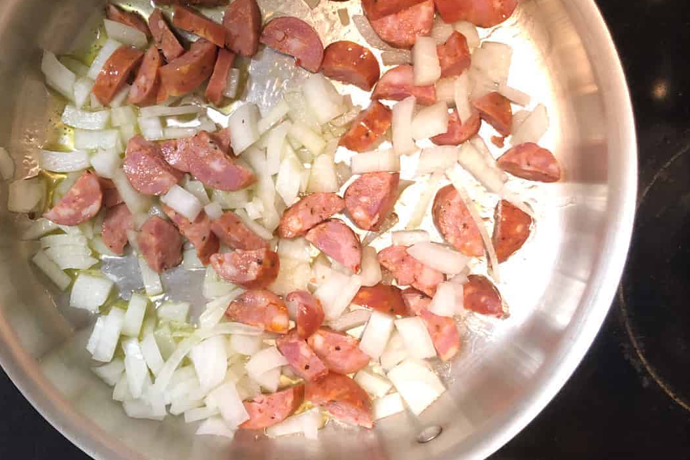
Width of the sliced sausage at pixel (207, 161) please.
Approximately 2.0 cm.
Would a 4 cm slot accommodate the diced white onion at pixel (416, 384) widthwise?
Yes.
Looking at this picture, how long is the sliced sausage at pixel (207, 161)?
Approximately 4.2 cm.
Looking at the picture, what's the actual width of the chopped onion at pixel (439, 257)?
Approximately 1.2 cm.
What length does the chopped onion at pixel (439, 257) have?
Approximately 2.7 cm.
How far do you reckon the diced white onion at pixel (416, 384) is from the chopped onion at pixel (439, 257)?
Approximately 5.6 cm.
